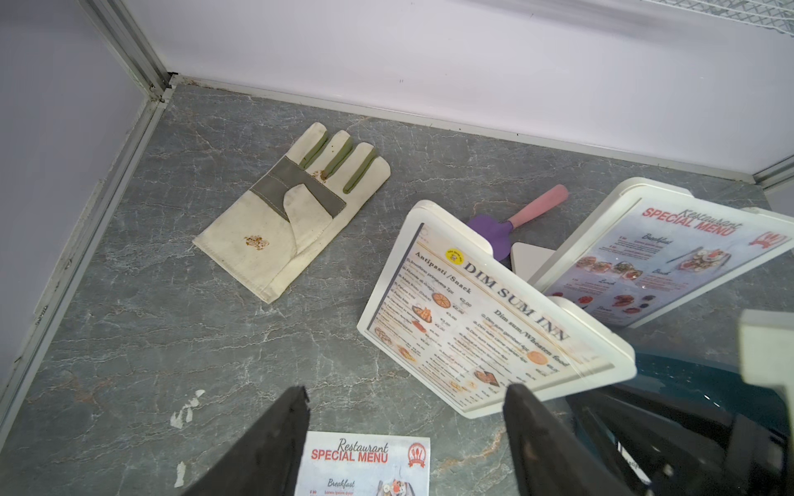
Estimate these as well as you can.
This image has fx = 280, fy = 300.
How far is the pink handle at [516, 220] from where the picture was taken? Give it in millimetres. Depth: 430 millimetres.
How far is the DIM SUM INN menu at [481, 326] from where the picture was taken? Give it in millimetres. Depth: 211 millimetres.
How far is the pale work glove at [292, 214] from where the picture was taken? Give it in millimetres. Depth: 383 millimetres.
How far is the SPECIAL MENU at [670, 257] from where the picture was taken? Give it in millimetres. Depth: 269 millimetres.
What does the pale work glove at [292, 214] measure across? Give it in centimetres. 13.3 centimetres wide.
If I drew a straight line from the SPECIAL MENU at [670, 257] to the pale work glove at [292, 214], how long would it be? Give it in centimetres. I get 42.6 centimetres.
